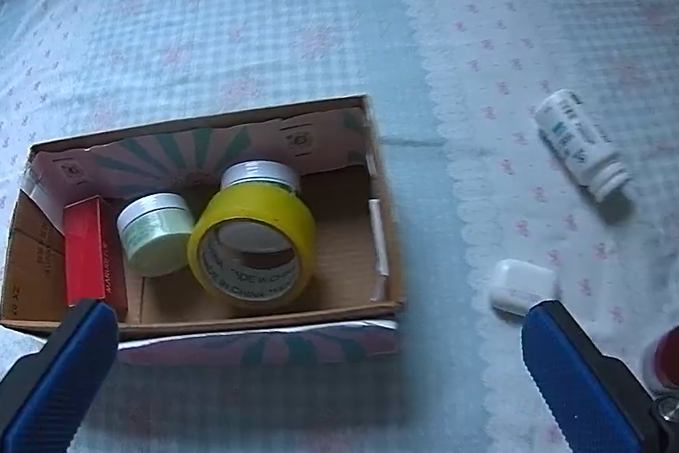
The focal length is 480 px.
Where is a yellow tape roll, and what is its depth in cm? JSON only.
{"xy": [238, 257], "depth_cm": 37.2}
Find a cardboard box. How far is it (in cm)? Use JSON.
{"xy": [190, 144], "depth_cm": 39.6}
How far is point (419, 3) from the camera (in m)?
0.536
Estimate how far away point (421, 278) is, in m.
0.384
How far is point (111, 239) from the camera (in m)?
0.414
